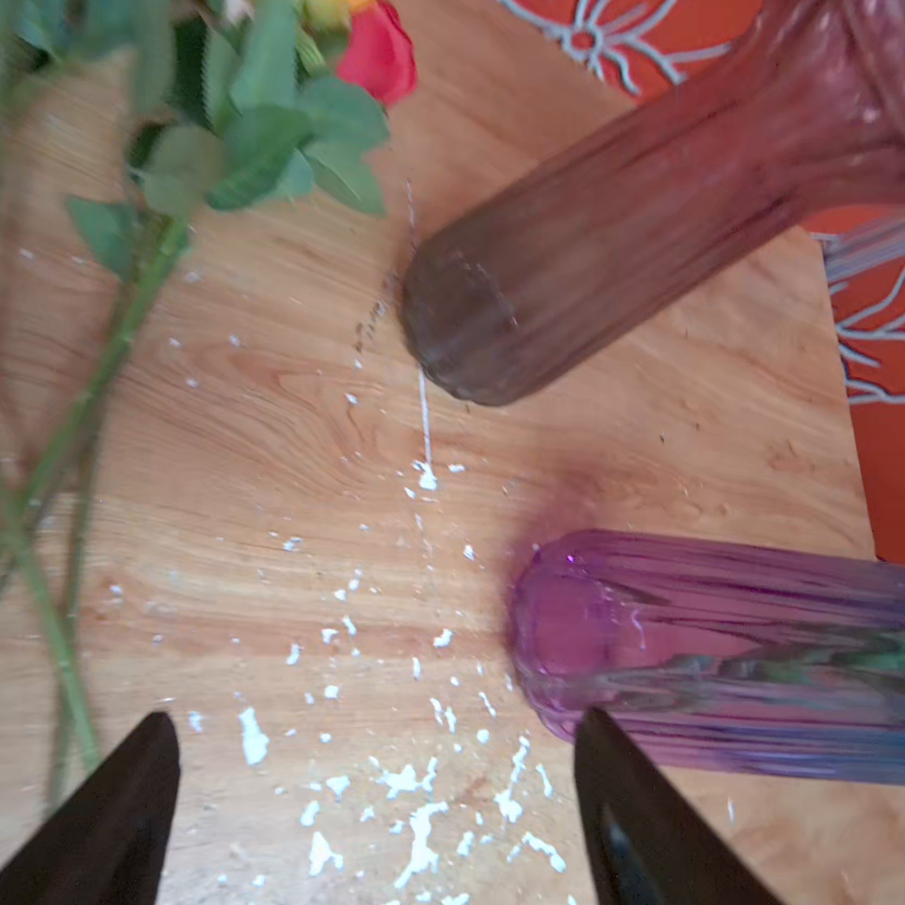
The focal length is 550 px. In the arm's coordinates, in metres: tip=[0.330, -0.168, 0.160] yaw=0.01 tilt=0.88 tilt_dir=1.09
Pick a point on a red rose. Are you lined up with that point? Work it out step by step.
Red rose: pixel (378, 59)
Where the gripper would land if lowered straight down: (181, 661)
Gap right in the picture ≈ 0.059 m
Gap up in the picture ≈ 0.263 m
Picture right, in the arm's axes = (cos(yaw), sin(yaw)) = (cos(0.01), sin(0.01)) = (1.000, 0.010)
Picture up, in the arm's axes = (-sin(yaw), cos(yaw)) = (-0.010, 1.000)
Move = gap right * picture right + gap up * picture up = 0.059 * (1.000, 0.010) + 0.263 * (-0.010, 1.000) = (0.056, 0.264) m
New position = tip + move = (0.330, -0.168) + (0.056, 0.264) = (0.386, 0.096) m
Distance to move = sqrt(0.056^2 + 0.264^2) = 0.270 m
Lined up (within 0.02 m)? 0.270 >= 0.02, so no
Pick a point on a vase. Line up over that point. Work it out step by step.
Vase: pixel (850, 106)
Where the gripper would land if lowered straight down: (181, 661)
Gap right in the picture ≈ 0.113 m
Gap up in the picture ≈ 0.137 m
Picture right, in the arm's axes = (cos(yaw), sin(yaw)) = (cos(0.01), sin(0.01)) = (1.000, 0.010)
Picture up, in the arm's axes = (-sin(yaw), cos(yaw)) = (-0.010, 1.000)
Move = gap right * picture right + gap up * picture up = 0.113 * (1.000, 0.010) + 0.137 * (-0.010, 1.000) = (0.112, 0.138) m
New position = tip + move = (0.330, -0.168) + (0.112, 0.138) = (0.442, -0.030) m
Distance to move = sqrt(0.112^2 + 0.138^2) = 0.178 m
Lined up before the move (within 0.02 m)? 0.178 >= 0.02, so no
